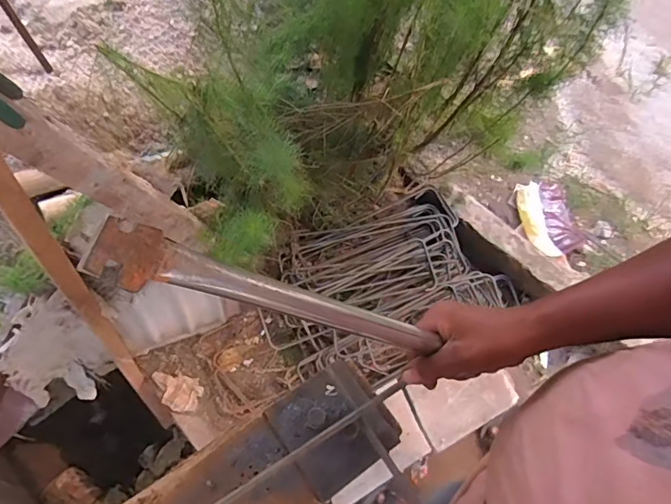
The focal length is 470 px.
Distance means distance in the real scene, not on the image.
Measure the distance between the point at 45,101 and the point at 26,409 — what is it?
72.6cm

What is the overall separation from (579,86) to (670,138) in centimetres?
35.9

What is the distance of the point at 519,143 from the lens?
5.395ft

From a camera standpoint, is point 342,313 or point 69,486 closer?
point 342,313

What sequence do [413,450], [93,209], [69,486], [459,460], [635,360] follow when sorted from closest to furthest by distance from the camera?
[635,360], [93,209], [413,450], [459,460], [69,486]

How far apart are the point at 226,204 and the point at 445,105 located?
2.056 ft

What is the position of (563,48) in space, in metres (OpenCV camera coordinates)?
(0.445, -0.396, 0.922)

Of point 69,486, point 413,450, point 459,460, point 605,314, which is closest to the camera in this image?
point 605,314

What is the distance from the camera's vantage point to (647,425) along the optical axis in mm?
278

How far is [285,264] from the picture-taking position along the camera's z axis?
50.60 inches

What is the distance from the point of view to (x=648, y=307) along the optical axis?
39.0 cm

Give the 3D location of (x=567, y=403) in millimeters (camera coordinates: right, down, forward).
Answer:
(180, 118, 368)

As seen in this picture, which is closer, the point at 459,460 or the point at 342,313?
the point at 342,313

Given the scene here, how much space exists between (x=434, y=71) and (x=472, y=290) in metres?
0.696

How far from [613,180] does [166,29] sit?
145.5cm

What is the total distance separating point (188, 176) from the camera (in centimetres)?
107.5

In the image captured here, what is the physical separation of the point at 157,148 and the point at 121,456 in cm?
123.2

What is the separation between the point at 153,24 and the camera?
108.0cm

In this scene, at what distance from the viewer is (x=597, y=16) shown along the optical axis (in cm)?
86.3

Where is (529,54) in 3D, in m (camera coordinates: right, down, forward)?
(0.385, -0.392, 0.940)

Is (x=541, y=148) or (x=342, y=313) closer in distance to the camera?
(x=342, y=313)

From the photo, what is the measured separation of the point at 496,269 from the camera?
1.407 metres

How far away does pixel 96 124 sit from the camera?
1.030 meters
